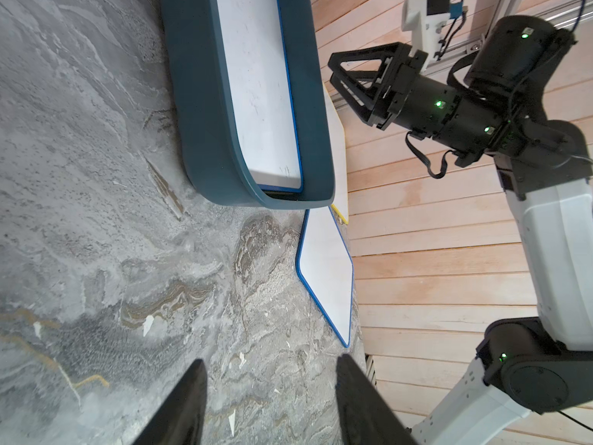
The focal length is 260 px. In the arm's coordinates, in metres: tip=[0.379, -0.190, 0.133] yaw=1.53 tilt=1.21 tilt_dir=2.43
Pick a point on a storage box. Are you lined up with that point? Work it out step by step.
Storage box: at (197, 103)
Spot straight below the gripper: (100, 349)
Gap right in the picture ≈ 0.008 m
Gap up in the picture ≈ 0.153 m
Picture right, in the arm's axes = (cos(yaw), sin(yaw)) = (cos(1.53), sin(1.53)) = (0.041, 0.999)
Picture up, in the arm's axes = (-sin(yaw), cos(yaw)) = (-0.999, 0.041)
Move = gap right × picture right + gap up × picture up = 0.008 × (0.041, 0.999) + 0.153 × (-0.999, 0.041) = (-0.153, 0.014) m
New position = tip + move = (0.379, -0.190) + (-0.153, 0.014) = (0.226, -0.176) m
Length of the move = √((-0.153)² + 0.014²) = 0.154 m
Lined up (within 0.02 m)? 0.154 ≥ 0.02, so no
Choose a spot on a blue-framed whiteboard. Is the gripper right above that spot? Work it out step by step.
Blue-framed whiteboard: at (257, 82)
Spot straight below the gripper: (100, 349)
Gap right in the picture ≈ 0.102 m
Gap up in the picture ≈ 0.264 m
Picture right, in the arm's axes = (cos(yaw), sin(yaw)) = (cos(1.53), sin(1.53)) = (0.041, 0.999)
Picture up, in the arm's axes = (-sin(yaw), cos(yaw)) = (-0.999, 0.041)
Move = gap right × picture right + gap up × picture up = 0.102 × (0.041, 0.999) + 0.264 × (-0.999, 0.041) = (-0.260, 0.113) m
New position = tip + move = (0.379, -0.190) + (-0.260, 0.113) = (0.119, -0.077) m
Length of the move = √((-0.260)² + 0.113²) = 0.283 m
Lined up (within 0.02 m)? 0.283 ≥ 0.02, so no
